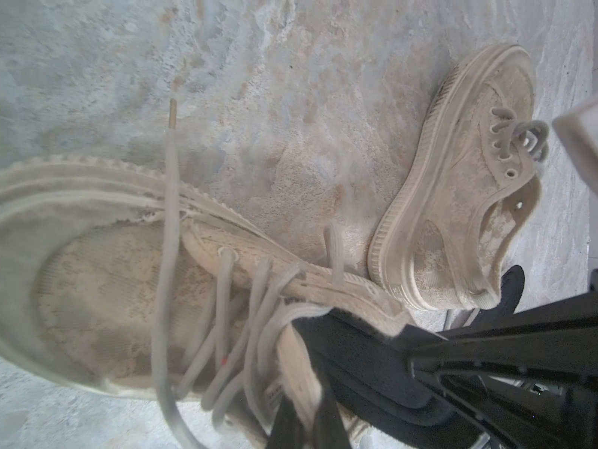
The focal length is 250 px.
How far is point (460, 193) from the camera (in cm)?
20.5
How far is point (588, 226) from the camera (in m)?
0.472
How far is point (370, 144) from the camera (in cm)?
21.3
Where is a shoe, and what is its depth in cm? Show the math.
Pixel: (464, 204)
Edges: (420, 309), (522, 48)
Size in pixels = √((522 - 420)² + (309 - 48)²) = 280 px
Actual size ≈ 22.4 cm
Distance from the camera = focal length · actual size / size in pixels = 250 · 22.4 / 280 = 20.0 cm
